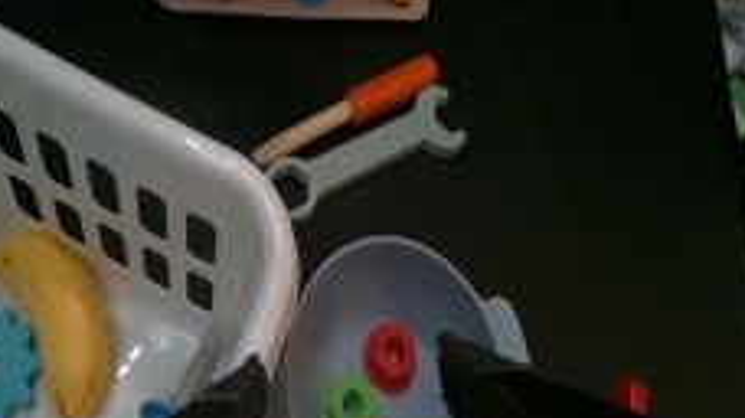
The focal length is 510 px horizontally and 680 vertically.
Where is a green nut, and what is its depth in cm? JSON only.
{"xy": [357, 393], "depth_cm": 27.9}
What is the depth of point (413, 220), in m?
0.335
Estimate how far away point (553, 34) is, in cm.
41.0
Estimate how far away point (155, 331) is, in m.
0.282
